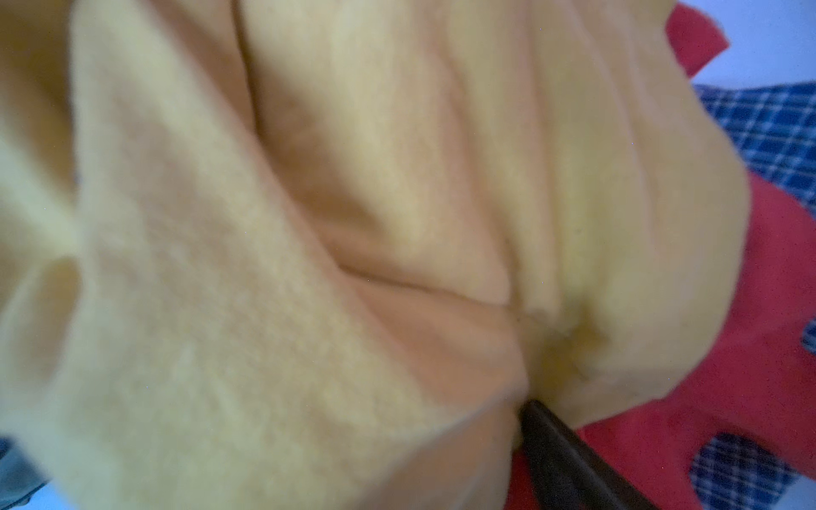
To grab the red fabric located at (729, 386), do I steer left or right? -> Right.
